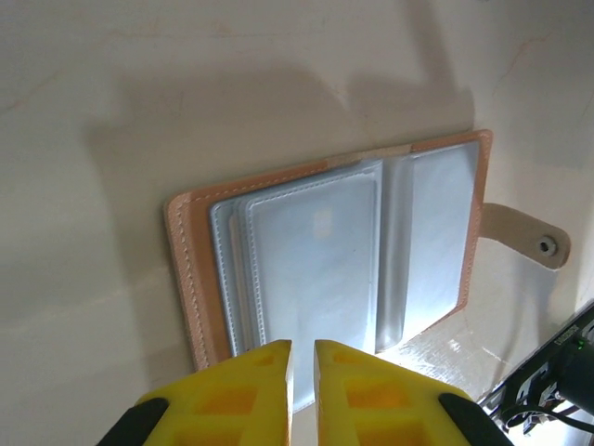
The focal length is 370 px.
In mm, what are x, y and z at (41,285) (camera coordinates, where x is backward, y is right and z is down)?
(-95, -67, 17)

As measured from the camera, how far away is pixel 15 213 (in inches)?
3.42

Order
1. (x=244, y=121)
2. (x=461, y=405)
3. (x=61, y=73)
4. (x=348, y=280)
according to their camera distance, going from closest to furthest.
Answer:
1. (x=461, y=405)
2. (x=61, y=73)
3. (x=244, y=121)
4. (x=348, y=280)

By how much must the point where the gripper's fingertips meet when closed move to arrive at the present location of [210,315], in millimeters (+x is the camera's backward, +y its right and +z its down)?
(-29, -31, -4)

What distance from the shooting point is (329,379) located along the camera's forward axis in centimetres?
7.0

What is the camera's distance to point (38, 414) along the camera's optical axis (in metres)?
0.10

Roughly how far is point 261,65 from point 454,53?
94 millimetres

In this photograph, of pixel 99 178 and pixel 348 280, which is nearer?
pixel 99 178

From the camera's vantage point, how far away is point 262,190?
0.386 feet

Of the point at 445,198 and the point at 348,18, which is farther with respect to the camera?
the point at 445,198

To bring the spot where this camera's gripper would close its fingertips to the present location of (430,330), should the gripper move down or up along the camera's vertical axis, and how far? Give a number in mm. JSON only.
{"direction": "down", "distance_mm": 29}

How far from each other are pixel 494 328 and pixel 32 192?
29.1 centimetres

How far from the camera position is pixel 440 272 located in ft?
0.61

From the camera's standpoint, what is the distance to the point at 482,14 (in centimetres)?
15.8

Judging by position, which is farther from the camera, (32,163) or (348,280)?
(348,280)

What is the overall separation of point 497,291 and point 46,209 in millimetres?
264

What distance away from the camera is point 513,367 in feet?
1.05

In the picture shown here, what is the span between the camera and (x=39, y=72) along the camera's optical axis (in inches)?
3.21

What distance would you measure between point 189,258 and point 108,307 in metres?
0.03

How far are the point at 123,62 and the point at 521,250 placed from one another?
0.19 metres

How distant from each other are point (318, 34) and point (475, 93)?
0.10 m

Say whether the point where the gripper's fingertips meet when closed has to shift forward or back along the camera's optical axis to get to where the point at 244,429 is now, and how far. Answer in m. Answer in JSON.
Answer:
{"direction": "back", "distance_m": 0.037}

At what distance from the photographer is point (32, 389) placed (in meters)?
0.10

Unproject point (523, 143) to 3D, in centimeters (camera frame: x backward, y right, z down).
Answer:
(-21.1, 13.2, -4.6)

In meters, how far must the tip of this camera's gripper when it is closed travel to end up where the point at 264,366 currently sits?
0.02

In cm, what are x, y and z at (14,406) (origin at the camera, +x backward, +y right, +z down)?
(-10.0, -7.8, 5.1)

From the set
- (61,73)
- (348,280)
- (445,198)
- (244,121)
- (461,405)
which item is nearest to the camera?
(461,405)
